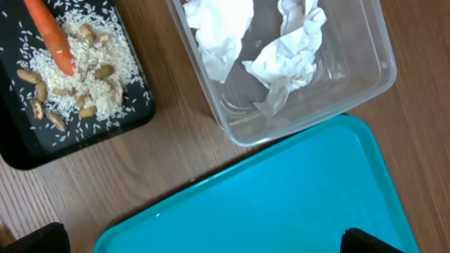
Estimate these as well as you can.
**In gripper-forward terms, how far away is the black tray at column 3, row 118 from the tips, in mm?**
about 245 mm

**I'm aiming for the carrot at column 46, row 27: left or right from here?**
left

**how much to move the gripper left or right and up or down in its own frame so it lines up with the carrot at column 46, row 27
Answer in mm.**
181 mm left; 44 mm up

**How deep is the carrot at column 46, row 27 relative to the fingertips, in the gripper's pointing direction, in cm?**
about 27.2 cm

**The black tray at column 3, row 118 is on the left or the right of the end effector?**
left

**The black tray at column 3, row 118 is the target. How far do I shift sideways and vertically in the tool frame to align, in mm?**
243 mm left; 56 mm down

